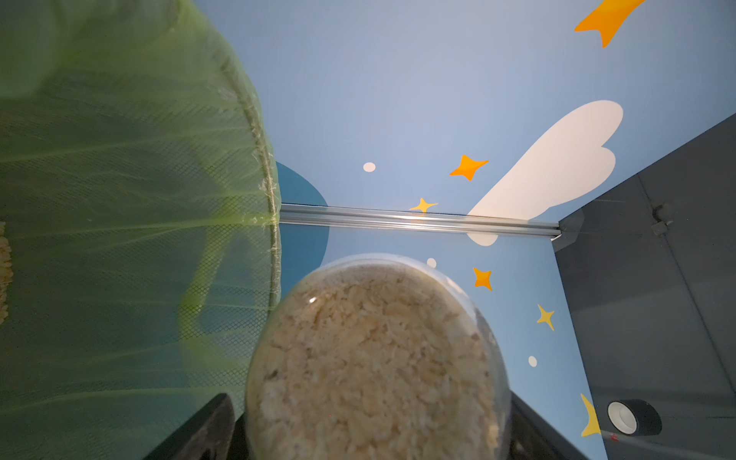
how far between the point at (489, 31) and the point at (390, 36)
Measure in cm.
11.2 centimetres
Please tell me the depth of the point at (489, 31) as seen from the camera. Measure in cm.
29.1 centimetres
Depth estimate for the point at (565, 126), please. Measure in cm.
40.8 centimetres
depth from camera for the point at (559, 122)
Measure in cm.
40.0 centimetres
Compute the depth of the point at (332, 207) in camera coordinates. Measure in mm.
595 millimetres
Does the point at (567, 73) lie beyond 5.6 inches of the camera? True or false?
true
